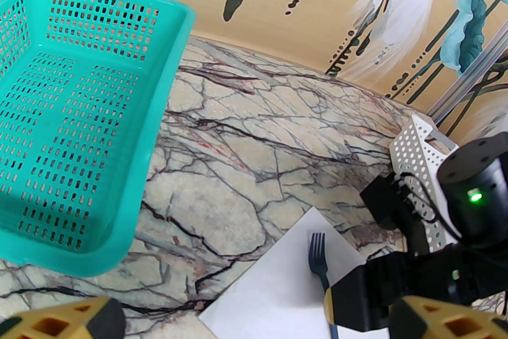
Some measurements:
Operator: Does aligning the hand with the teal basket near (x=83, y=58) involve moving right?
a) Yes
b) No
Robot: b)
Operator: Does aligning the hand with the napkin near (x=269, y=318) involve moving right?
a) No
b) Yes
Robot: b)
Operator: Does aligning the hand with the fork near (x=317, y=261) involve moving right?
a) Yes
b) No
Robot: a)
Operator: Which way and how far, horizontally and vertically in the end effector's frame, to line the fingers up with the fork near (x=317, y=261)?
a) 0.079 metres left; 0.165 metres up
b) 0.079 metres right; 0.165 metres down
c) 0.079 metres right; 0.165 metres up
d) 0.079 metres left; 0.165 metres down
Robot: b)
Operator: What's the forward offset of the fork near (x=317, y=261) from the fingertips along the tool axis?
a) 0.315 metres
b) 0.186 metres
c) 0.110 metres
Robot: b)
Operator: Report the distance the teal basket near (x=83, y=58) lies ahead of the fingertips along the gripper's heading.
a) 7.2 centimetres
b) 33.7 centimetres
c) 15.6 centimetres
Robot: b)
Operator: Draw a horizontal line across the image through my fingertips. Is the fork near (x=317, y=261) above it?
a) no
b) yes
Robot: b)
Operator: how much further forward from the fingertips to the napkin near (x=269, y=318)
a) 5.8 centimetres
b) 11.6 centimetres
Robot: b)
